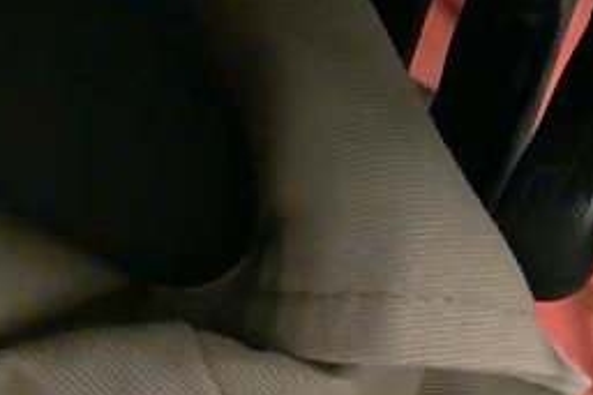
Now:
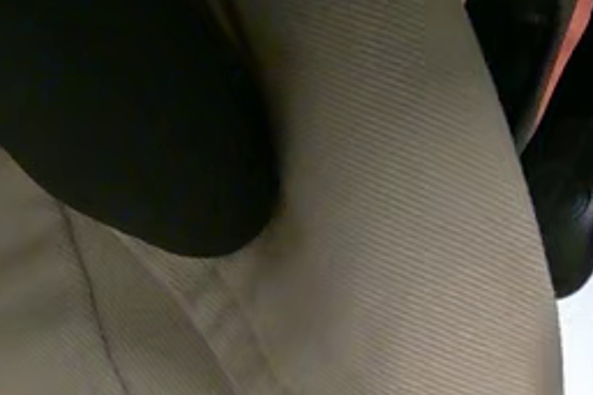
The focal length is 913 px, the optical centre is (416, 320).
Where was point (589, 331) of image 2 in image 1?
out of view
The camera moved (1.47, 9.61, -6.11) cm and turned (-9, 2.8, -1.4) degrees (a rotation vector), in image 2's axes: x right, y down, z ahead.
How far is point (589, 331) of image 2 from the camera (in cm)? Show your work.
Match in image 1: out of view, so can't triangulate
Depth by eye ≈ 66.4 cm
